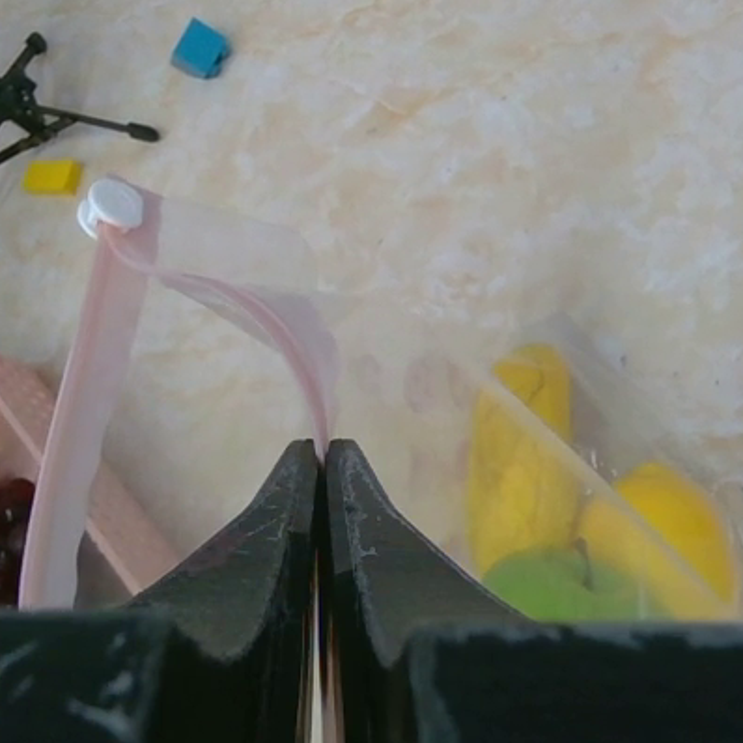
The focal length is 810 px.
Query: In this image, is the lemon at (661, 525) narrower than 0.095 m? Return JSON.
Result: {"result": true}
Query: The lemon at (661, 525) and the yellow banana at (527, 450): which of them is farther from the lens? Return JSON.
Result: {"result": "yellow banana"}
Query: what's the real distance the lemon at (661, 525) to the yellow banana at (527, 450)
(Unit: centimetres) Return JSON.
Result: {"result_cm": 7}
